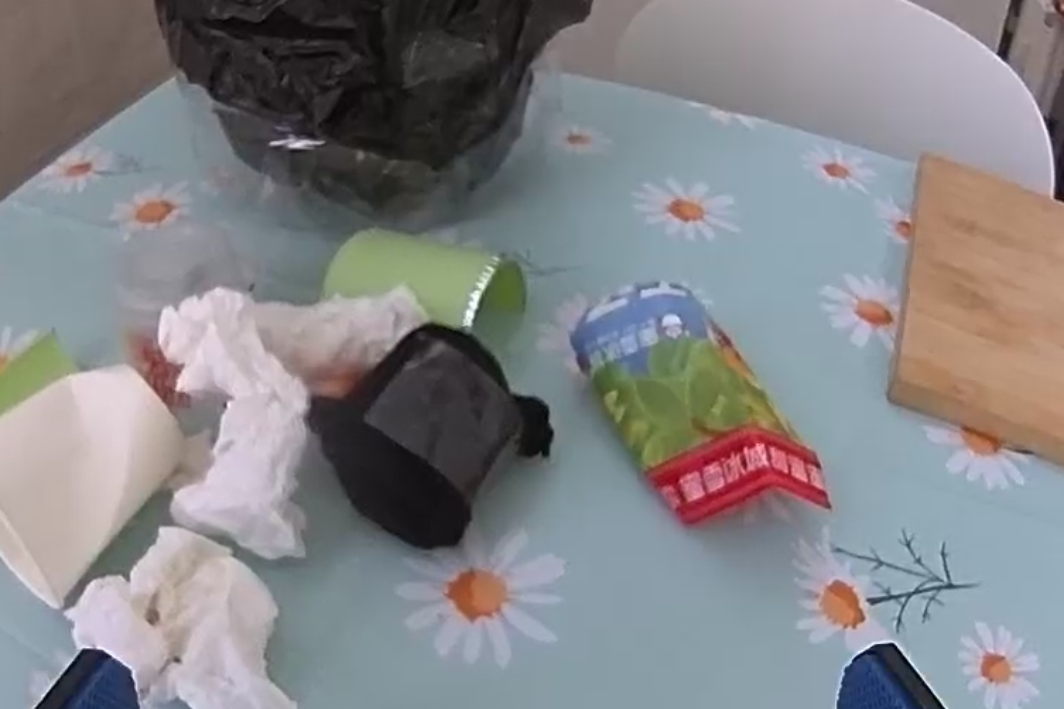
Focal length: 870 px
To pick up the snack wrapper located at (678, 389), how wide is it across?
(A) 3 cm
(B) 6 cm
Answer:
(B) 6 cm
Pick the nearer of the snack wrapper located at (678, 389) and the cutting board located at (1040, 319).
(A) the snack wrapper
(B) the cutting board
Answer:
(A) the snack wrapper
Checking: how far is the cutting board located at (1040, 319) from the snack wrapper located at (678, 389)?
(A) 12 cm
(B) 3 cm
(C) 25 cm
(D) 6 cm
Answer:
(C) 25 cm
